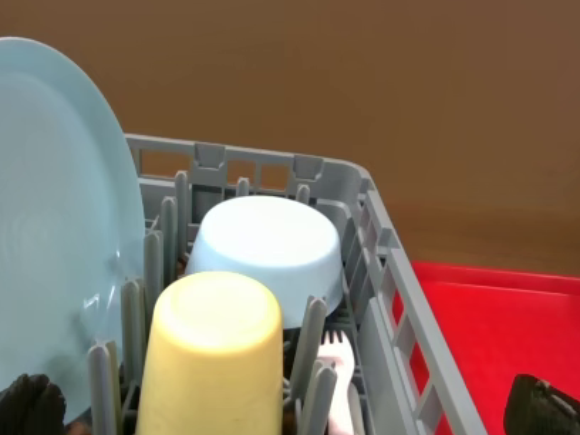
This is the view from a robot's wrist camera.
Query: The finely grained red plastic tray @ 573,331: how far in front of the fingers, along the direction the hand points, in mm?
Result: 264mm
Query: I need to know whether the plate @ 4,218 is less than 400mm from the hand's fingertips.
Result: yes
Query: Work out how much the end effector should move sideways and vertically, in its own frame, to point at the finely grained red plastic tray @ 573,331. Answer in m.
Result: right: 0.260m, down: 0.188m
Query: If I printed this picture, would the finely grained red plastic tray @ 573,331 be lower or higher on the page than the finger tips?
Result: higher
